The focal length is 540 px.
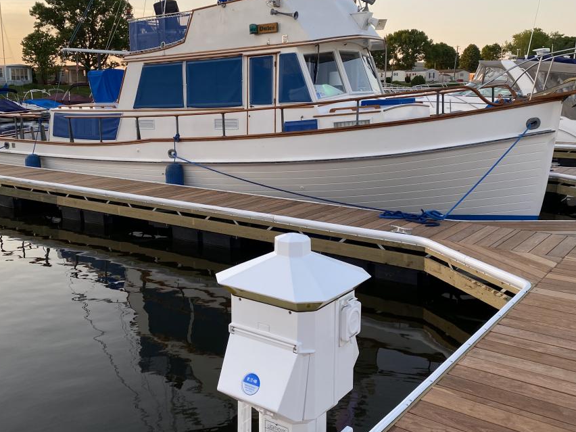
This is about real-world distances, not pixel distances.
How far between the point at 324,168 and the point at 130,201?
345 centimetres

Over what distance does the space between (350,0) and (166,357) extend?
7337 mm

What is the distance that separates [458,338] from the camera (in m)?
6.34

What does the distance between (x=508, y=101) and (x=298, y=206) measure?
10.9ft

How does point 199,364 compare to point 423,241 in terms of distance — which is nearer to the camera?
point 199,364

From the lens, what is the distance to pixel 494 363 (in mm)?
3858

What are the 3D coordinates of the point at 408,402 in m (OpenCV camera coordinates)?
(0.72, 1.12, 3.36)

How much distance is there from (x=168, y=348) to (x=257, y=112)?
4775 millimetres

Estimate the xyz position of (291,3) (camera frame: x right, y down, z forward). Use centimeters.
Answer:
(5, -364, 901)

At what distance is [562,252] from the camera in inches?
251

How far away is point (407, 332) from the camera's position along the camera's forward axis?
6478 mm

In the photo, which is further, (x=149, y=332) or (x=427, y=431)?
(x=149, y=332)

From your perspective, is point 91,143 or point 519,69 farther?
point 519,69

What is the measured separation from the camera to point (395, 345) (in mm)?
6148

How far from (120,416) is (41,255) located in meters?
5.42

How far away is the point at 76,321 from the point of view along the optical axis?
6510 mm

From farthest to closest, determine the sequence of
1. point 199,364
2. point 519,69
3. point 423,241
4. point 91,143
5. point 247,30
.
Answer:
point 519,69 → point 91,143 → point 247,30 → point 423,241 → point 199,364

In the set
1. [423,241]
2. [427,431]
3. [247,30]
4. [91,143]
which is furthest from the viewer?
[91,143]

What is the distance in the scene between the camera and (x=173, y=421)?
4589 mm

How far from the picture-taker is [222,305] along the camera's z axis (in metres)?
7.15

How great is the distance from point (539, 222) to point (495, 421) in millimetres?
5240

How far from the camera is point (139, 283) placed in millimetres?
7885

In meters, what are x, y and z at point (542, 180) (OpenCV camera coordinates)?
(3.39, -0.48, 7.47)
